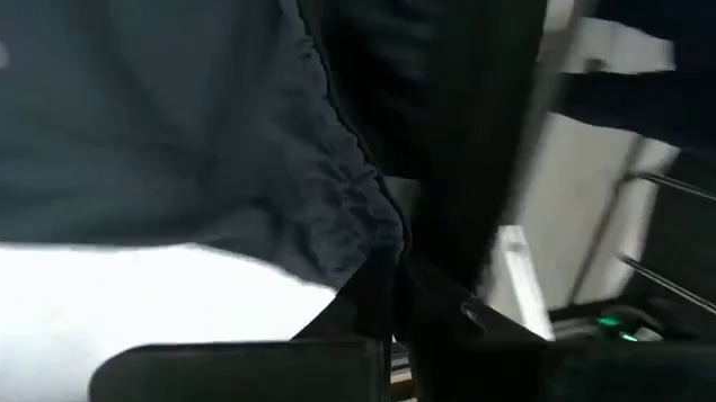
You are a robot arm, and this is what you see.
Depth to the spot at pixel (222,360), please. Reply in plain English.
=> Approximately 1.4 inches.
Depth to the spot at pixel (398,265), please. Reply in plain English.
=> Approximately 3.7 inches.
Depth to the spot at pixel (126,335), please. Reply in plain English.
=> Approximately 8.7 inches.
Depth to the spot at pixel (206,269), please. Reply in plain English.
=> Approximately 9.0 inches.
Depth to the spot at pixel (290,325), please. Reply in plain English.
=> Approximately 10.8 inches.
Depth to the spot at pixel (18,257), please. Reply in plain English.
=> Approximately 7.2 inches.
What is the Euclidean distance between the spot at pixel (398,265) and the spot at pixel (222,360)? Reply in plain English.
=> My estimate is 2.5 inches.
